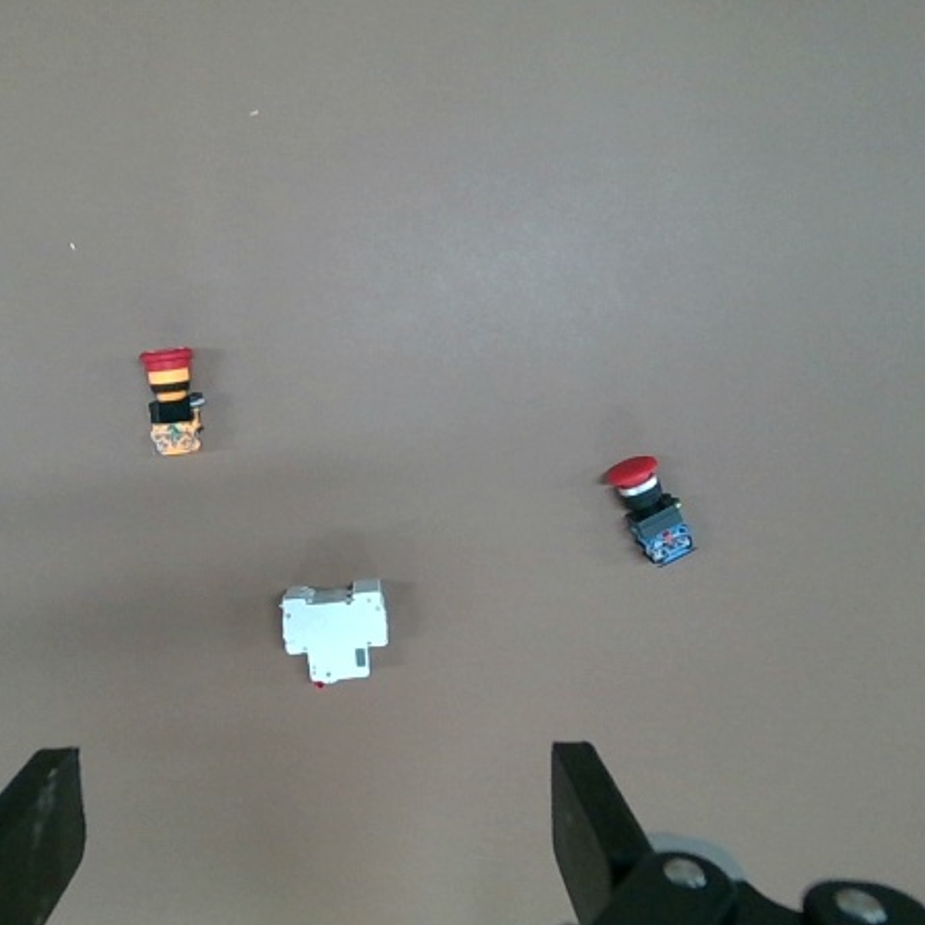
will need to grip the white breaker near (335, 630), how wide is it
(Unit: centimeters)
7.7
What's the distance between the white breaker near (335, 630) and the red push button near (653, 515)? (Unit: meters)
0.251
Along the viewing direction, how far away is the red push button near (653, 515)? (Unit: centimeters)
59.0
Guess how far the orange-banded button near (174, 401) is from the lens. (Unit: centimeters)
58.3
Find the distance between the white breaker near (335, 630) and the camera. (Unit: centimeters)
59.7
